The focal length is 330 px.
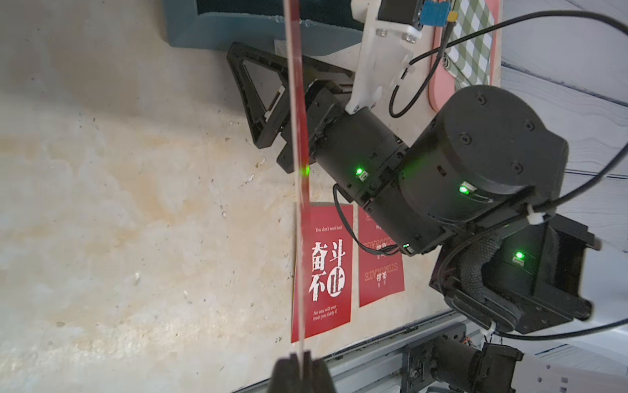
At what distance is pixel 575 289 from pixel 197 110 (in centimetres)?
28.9

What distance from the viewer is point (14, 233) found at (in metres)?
0.199

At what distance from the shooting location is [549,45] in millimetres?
753

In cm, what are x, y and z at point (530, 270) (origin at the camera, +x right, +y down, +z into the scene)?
(13.0, 4.1, 21.7)

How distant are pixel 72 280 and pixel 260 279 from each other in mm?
163

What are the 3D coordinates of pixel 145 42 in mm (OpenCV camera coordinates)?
(-132, -113, 245)

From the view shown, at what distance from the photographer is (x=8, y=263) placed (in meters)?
0.198

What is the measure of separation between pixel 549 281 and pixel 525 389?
311 millimetres

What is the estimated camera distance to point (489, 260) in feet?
0.728

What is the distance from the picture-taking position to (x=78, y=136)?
0.219 m

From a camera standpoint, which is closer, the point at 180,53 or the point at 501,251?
the point at 501,251

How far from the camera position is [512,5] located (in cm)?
80.0

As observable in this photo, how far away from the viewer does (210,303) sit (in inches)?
11.81

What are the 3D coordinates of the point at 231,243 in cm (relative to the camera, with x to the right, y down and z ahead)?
(-7.8, 4.1, 31.1)

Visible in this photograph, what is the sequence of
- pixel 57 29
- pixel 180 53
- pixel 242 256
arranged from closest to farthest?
pixel 57 29, pixel 180 53, pixel 242 256

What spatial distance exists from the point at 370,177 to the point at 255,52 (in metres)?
0.114

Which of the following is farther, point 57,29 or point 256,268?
point 256,268

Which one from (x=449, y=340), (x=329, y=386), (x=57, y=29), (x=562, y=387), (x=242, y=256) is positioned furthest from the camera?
(x=449, y=340)

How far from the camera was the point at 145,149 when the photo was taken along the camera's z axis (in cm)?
25.1

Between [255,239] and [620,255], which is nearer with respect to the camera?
[620,255]

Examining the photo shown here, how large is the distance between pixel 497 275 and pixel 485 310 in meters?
0.022

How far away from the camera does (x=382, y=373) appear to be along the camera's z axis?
1.592 feet

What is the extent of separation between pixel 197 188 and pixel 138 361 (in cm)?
13.5
